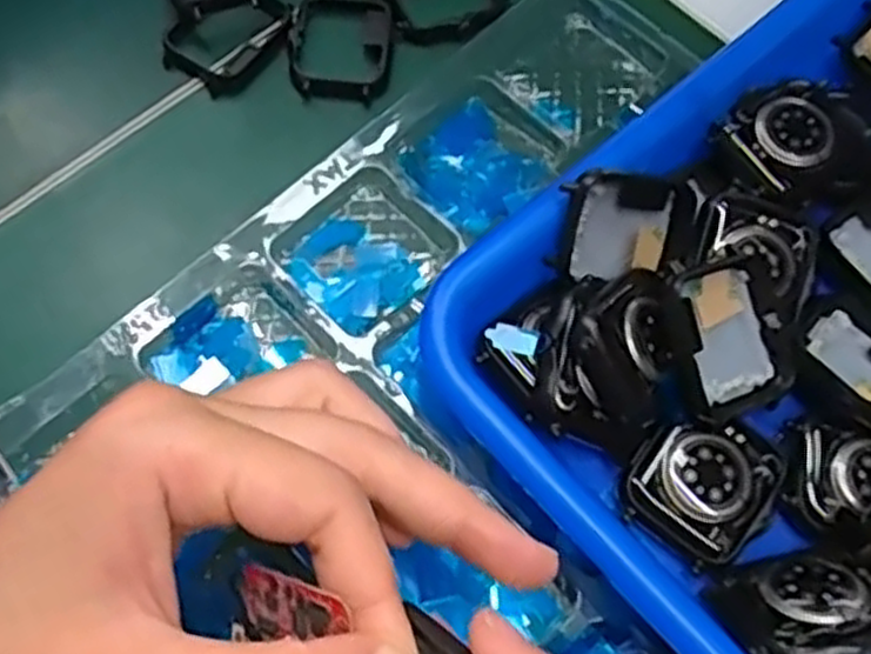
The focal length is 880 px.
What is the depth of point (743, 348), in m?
0.25
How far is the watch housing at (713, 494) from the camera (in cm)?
24.2
